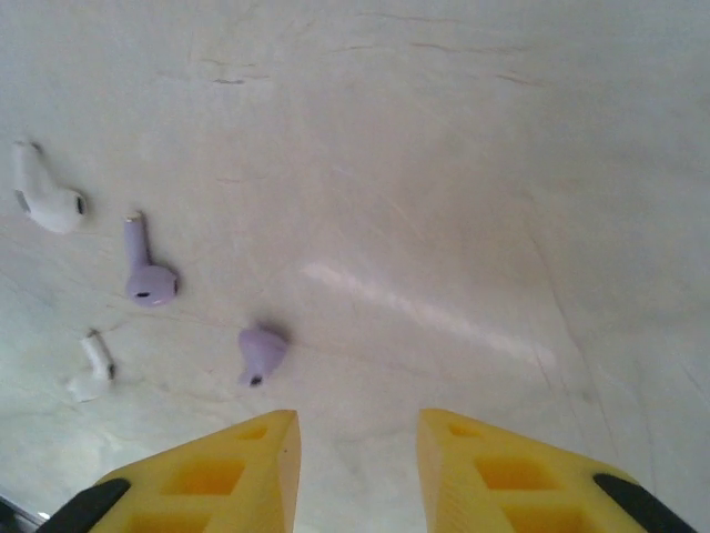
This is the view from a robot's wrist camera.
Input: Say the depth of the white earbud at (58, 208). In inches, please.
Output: 5.8 inches
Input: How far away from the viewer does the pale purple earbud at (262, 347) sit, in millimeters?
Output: 140 millimeters
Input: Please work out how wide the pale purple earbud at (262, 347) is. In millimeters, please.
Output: 14 millimeters
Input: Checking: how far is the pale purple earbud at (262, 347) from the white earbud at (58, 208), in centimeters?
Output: 8.4 centimeters
